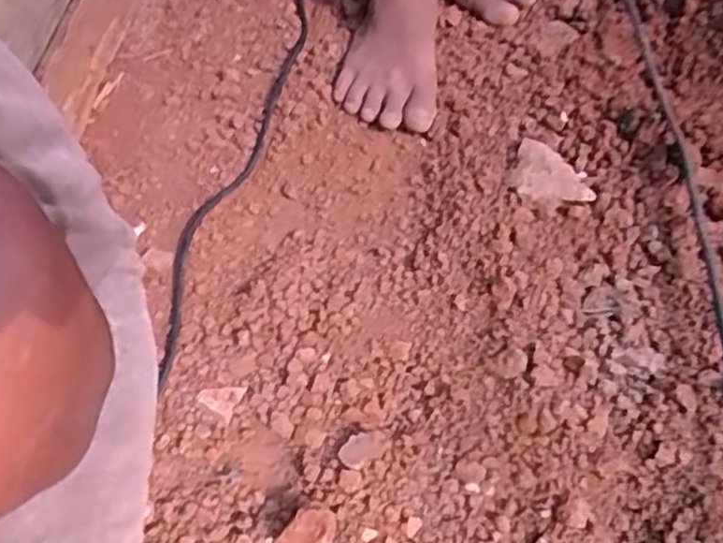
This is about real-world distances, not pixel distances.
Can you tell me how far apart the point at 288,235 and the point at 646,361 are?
324 mm

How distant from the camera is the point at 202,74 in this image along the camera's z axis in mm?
848

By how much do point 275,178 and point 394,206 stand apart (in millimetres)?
126

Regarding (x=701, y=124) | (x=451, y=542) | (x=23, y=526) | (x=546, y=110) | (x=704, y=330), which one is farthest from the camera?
(x=546, y=110)

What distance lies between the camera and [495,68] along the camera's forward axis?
801 millimetres

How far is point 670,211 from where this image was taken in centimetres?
64.7

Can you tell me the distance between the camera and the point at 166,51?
0.872 meters

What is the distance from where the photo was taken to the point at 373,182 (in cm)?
74.4

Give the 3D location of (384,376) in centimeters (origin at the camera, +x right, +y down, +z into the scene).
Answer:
(1.8, 8.2, 58.6)

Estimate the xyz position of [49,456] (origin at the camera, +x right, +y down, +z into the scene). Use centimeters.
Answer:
(-8.0, 4.7, 18.8)

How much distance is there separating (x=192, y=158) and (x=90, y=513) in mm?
494

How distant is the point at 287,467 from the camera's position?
55.5 cm

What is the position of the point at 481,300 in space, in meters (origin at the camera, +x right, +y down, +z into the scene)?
(0.099, 0.024, 0.620)

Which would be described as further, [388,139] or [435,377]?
[388,139]

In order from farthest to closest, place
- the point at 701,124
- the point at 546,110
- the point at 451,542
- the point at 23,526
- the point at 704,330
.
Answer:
the point at 546,110, the point at 701,124, the point at 704,330, the point at 451,542, the point at 23,526

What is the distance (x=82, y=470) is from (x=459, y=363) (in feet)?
1.071

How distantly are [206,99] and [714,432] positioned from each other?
0.589 m

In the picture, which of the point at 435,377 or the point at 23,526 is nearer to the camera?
the point at 23,526

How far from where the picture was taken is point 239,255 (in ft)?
2.228

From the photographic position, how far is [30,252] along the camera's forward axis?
17.3cm

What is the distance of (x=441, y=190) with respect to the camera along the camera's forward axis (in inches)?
28.10

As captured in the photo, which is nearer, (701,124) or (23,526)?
(23,526)

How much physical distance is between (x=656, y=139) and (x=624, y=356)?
229mm
